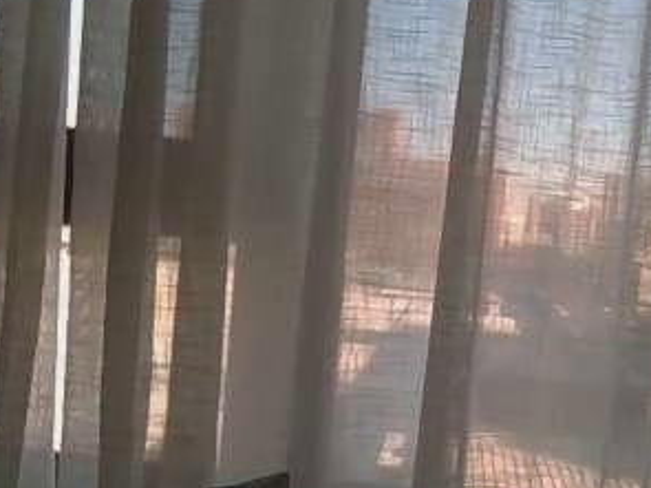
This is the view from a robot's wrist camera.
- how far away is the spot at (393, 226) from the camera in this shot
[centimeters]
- Depth: 104.6 cm.
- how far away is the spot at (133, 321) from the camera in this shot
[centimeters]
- Depth: 106.7 cm.
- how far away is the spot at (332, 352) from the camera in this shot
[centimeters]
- Depth: 105.0 cm.
